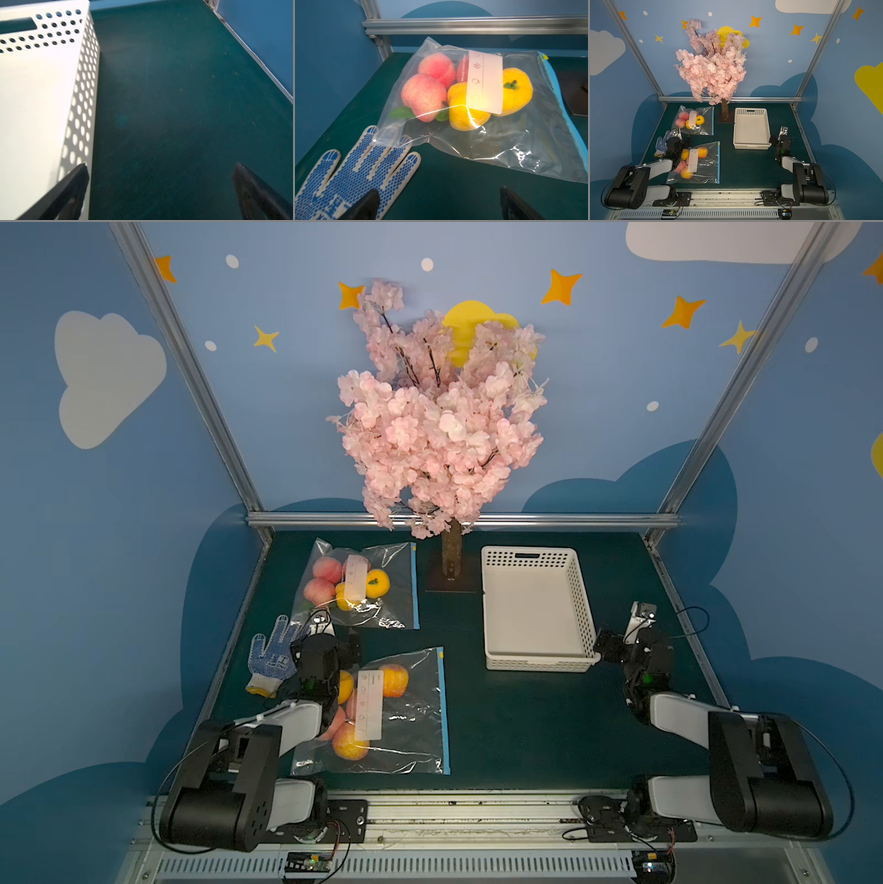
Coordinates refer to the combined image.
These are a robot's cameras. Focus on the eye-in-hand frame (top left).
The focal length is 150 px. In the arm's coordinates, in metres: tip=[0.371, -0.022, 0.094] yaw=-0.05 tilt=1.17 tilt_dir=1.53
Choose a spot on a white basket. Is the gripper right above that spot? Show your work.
White basket: at (81, 101)
Spot straight below the gripper: (160, 196)
Gap right in the picture ≈ -0.084 m
Gap up in the picture ≈ 0.071 m
Picture right, in the arm's axes = (cos(yaw), sin(yaw)) = (cos(-0.05), sin(-0.05)) = (0.999, -0.050)
Picture up, in the arm's axes = (-sin(yaw), cos(yaw)) = (0.050, 0.999)
Move = gap right × picture right + gap up × picture up = -0.084 × (0.999, -0.050) + 0.071 × (0.050, 0.999) = (-0.080, 0.075) m
New position = tip + move = (0.371, -0.022) + (-0.080, 0.075) = (0.291, 0.053) m
Distance to move = √((-0.080)² + 0.075²) = 0.110 m
Lined up (within 0.02 m)? 0.110 ≥ 0.02, so no
